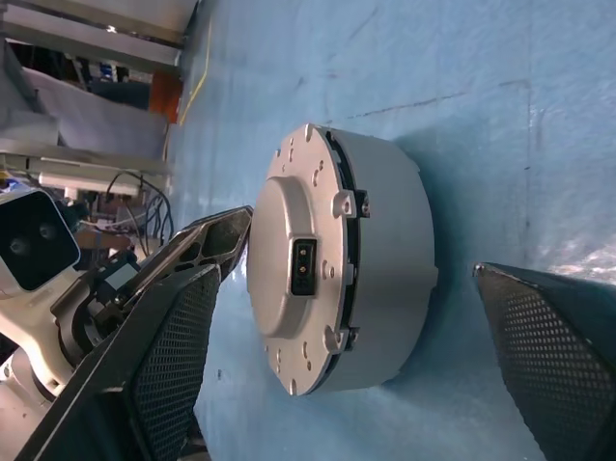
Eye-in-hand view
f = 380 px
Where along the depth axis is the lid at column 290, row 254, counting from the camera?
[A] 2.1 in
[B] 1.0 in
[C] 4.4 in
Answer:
C
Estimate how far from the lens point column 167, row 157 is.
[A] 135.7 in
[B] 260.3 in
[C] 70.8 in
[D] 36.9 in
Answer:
D
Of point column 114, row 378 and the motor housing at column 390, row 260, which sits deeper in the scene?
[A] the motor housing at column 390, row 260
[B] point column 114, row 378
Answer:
A
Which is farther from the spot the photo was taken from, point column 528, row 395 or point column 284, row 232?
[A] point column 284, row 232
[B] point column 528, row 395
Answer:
A
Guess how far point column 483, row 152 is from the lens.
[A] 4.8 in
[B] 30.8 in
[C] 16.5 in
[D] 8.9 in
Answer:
A
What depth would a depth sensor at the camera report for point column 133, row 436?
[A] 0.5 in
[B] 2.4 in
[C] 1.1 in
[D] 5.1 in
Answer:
B
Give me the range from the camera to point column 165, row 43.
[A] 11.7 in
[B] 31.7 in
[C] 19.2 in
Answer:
B
